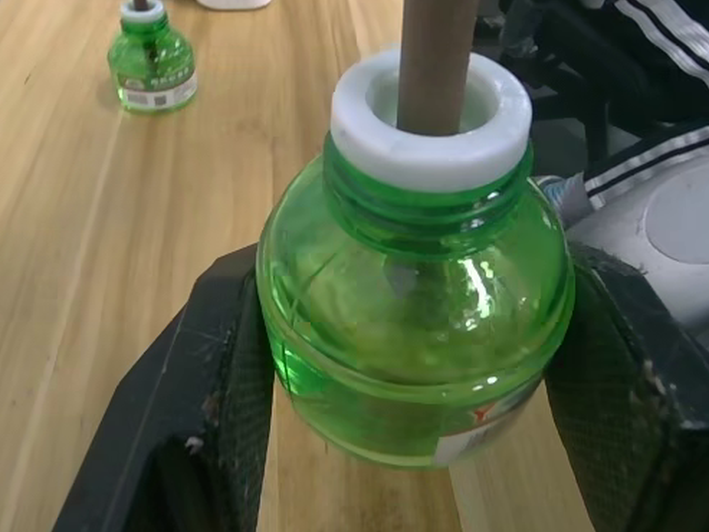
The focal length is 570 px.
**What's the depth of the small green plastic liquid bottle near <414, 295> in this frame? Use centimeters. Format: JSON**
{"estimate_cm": 6.6}

